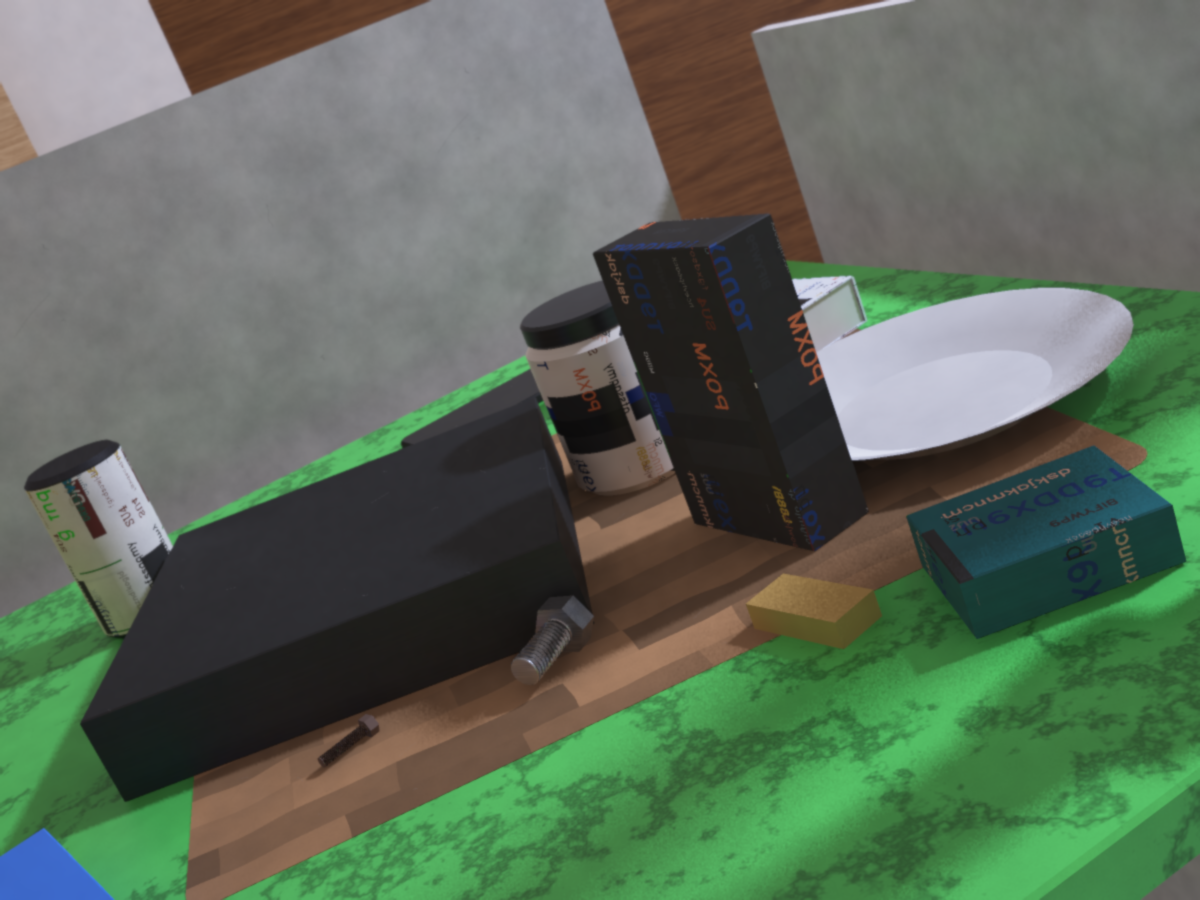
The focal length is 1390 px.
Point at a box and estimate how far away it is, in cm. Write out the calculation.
Pixel: (733, 378)
Opposite edges: (677, 220), (785, 544)
Apparent size = √((785 − 677)² + (544 − 220)²) = 342 px
True size ≈ 17.2 cm
Distance from the camera = focal length × true size / apparent size = 1390 × 17.2 / 342 = 69.9 cm
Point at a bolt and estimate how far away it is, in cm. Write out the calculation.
Pixel: (351, 739)
Opposite edges: (324, 767), (375, 719)
Apparent size = √((375 − 324)² + (767 − 719)²) = 70 px
True size ≈ 3.3 cm
Distance from the camera = focal length × true size / apparent size = 1390 × 3.3 / 70 = 65.5 cm
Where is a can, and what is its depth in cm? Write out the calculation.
Pixel: (102, 529)
Opposite edges: (64, 561), (154, 511)
Apparent size = √((154 − 64)² + (561 − 511)²) = 103 px
True size ≈ 6.5 cm
Distance from the camera = focal length × true size / apparent size = 1390 × 6.5 / 103 = 87.7 cm
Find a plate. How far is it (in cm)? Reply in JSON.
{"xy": [968, 368], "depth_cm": 82.1}
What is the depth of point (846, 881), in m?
0.463
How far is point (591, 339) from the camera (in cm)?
81.1
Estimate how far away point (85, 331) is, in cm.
115.3
